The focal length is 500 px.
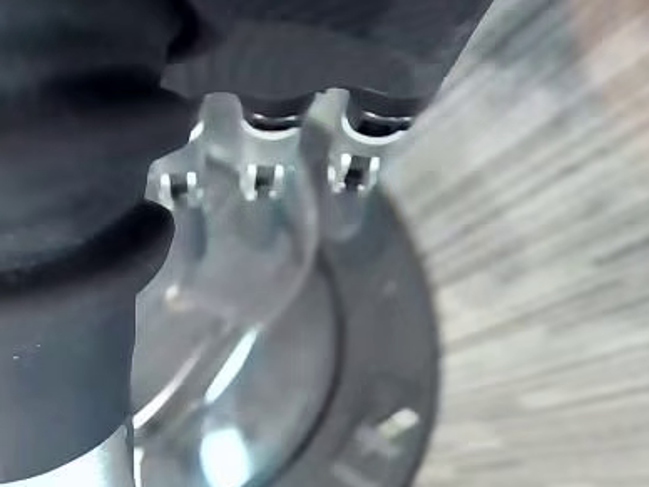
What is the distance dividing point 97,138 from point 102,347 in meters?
0.02

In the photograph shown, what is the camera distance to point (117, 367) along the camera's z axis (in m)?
0.06

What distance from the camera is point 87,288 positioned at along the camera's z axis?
0.164ft

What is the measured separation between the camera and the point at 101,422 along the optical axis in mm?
63

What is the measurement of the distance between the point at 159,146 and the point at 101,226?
1.1 cm

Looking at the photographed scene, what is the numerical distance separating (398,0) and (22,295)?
0.176 feet

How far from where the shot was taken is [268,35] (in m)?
0.08

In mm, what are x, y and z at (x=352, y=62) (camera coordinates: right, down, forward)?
(4, -28, 87)

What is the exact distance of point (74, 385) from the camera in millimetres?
55

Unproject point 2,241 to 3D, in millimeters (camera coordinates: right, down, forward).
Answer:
(-30, 0, 44)

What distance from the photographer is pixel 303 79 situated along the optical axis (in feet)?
0.32

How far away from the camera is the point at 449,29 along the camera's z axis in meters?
0.07

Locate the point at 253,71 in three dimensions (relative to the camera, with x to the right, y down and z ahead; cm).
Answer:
(-1.3, -2.9, 9.3)

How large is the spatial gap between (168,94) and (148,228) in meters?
0.01

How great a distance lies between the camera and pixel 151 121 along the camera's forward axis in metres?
0.05

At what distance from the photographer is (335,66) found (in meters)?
0.09
